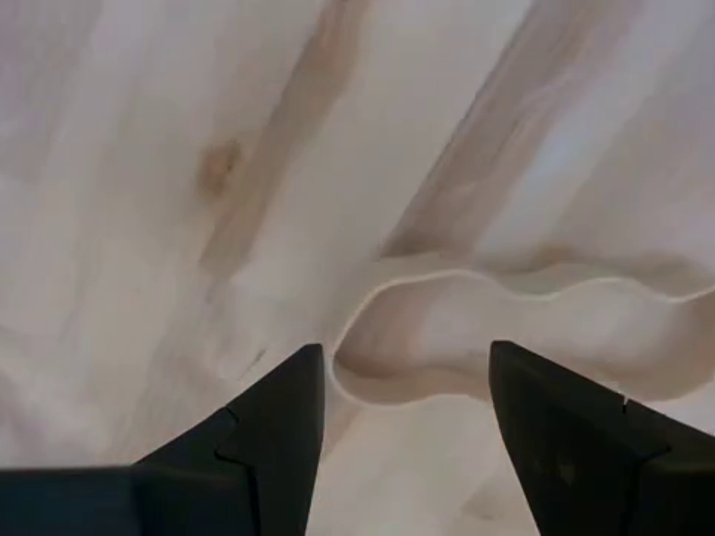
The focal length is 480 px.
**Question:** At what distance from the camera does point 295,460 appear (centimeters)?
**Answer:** about 7.7 cm

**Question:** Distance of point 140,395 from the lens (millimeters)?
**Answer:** about 164 mm

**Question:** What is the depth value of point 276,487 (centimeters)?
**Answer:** about 6.7 cm

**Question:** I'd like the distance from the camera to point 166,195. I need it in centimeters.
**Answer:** about 13.6 cm

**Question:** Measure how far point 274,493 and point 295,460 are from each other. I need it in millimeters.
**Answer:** about 11 mm

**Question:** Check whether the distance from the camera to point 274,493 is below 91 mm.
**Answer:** yes

